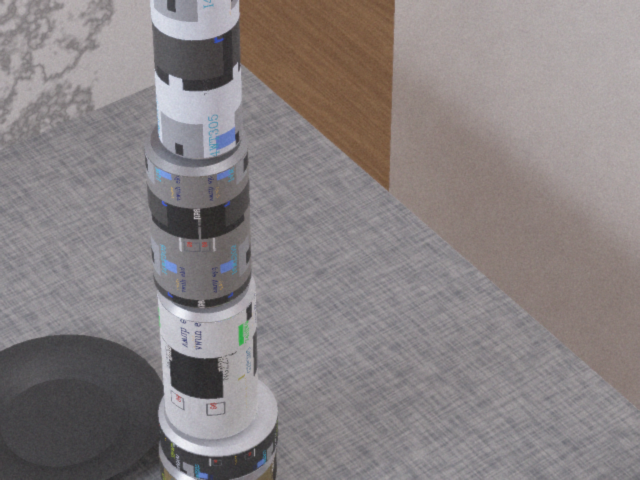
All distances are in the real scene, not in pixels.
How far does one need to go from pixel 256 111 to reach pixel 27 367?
1.212 ft

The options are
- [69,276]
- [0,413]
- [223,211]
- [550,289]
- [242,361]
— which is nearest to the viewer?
[223,211]

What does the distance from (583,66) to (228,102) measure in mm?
618

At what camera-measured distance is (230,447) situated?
1.468 metres

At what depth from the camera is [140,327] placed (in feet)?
5.434

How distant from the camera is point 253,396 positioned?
146.6cm

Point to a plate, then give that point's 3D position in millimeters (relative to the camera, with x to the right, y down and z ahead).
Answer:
(75, 408), at (-184, 127, 1585)

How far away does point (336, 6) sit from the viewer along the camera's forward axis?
3.366 metres

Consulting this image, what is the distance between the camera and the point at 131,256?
67.64 inches

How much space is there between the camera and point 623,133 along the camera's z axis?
182.7 centimetres

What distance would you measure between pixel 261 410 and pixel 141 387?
134 mm

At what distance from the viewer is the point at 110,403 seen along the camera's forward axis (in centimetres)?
158.9

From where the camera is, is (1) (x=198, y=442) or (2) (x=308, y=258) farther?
(2) (x=308, y=258)

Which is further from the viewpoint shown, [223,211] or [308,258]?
[308,258]

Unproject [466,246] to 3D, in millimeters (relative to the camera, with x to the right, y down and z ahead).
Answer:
(148, 7, 2129)

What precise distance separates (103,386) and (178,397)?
166 millimetres

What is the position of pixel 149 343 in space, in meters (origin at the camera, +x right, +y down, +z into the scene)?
(-0.133, 0.081, 1.643)

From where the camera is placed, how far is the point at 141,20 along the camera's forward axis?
1.835 metres
